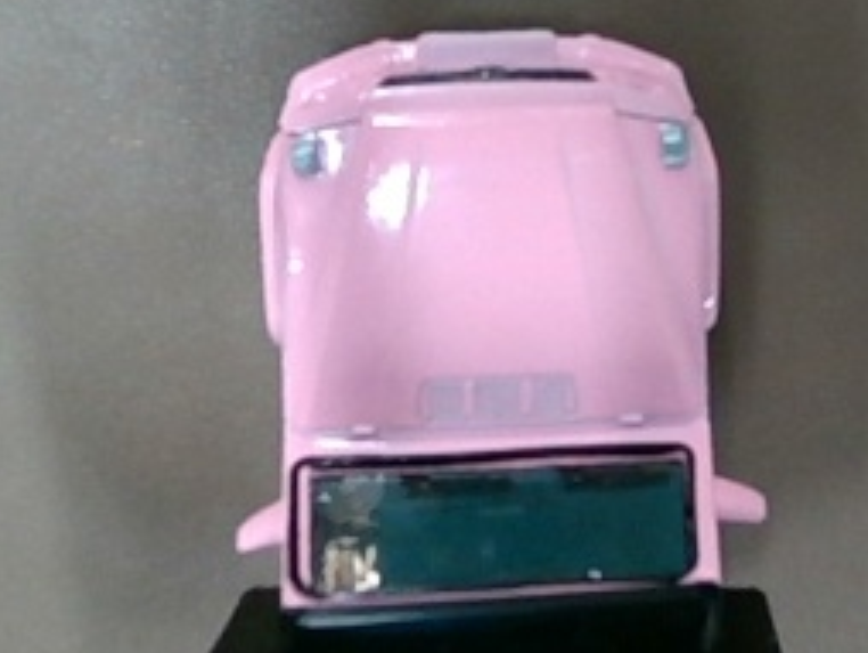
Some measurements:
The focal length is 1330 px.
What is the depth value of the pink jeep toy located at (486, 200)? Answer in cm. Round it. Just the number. 13
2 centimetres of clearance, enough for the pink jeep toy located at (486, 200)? no
